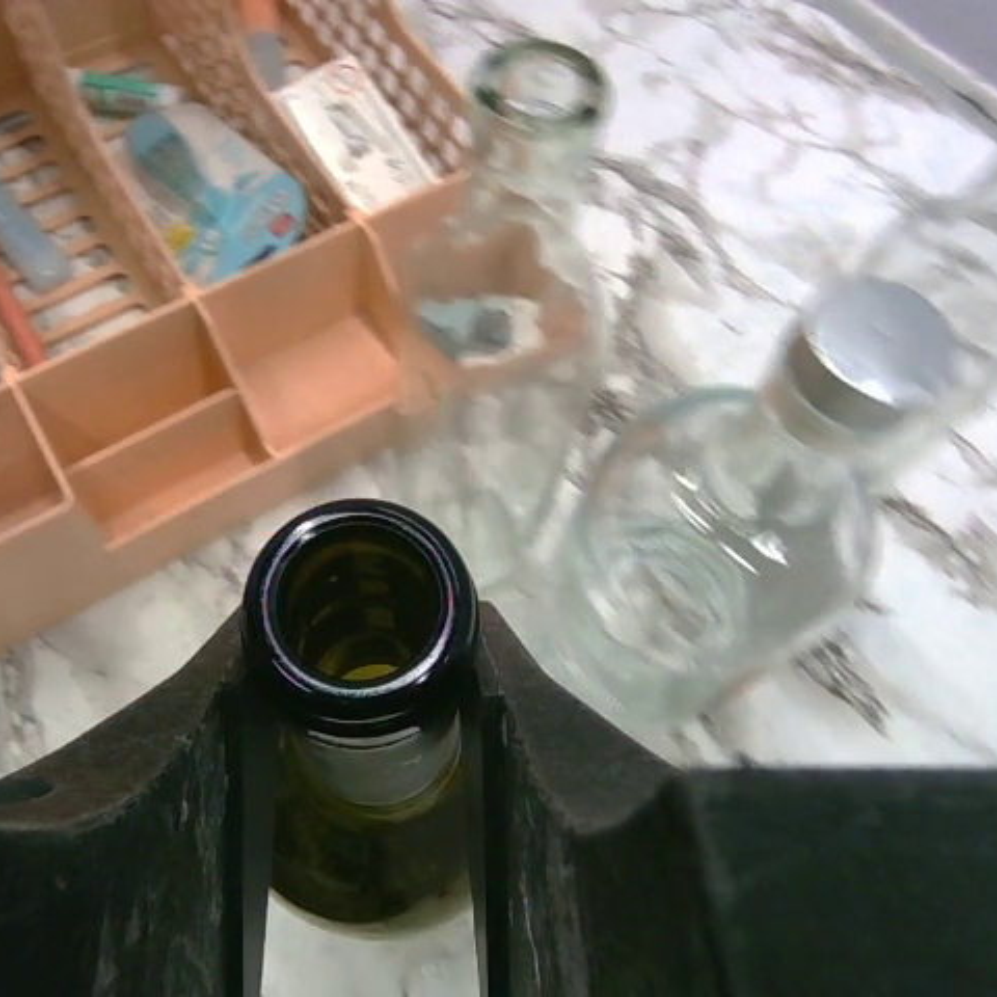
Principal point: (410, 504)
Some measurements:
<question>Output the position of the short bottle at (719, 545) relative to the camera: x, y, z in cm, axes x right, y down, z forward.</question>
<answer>(9.0, 1.2, 26.3)</answer>
